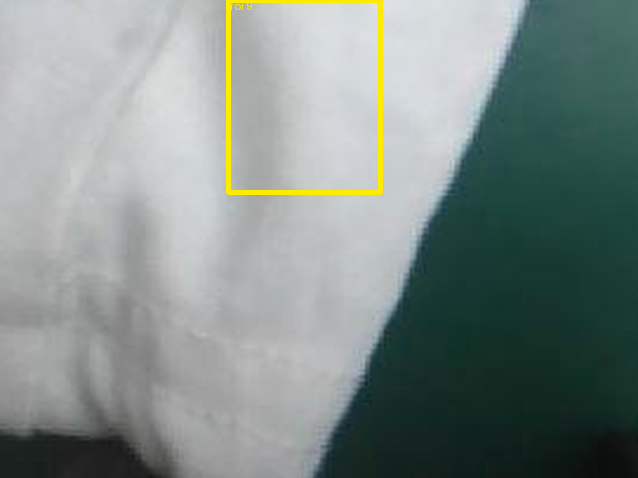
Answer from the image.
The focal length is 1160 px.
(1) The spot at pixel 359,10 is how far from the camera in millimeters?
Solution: 101 millimeters
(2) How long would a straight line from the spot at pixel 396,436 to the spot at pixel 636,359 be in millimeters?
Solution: 25 millimeters
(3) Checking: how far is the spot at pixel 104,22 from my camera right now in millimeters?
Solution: 103 millimeters
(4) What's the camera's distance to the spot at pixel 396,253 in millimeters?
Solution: 106 millimeters
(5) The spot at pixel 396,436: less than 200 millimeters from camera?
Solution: yes
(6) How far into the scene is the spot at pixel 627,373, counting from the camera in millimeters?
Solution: 114 millimeters
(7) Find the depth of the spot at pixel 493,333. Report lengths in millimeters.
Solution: 113 millimeters
